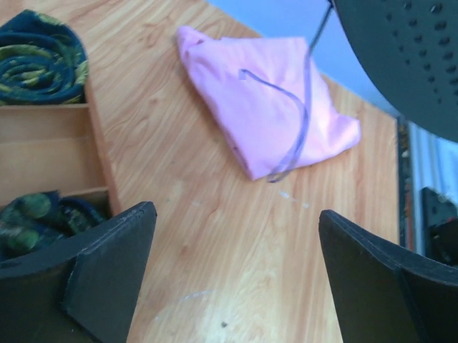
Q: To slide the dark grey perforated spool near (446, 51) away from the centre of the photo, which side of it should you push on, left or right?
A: Left.
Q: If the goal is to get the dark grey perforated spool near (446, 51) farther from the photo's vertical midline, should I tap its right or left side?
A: Left.
